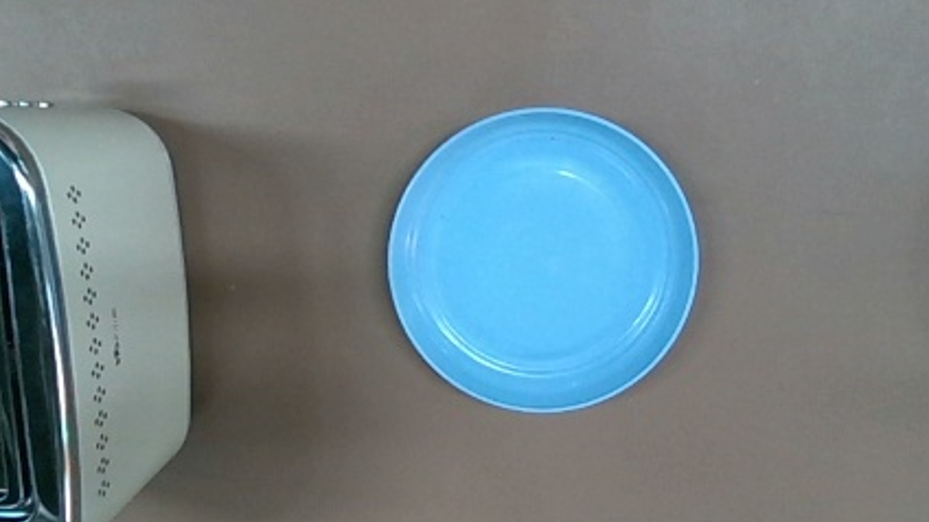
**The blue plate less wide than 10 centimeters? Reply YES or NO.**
NO.

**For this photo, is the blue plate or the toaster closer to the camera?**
The toaster.

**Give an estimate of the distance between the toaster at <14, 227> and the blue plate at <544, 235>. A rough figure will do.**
31 centimeters.

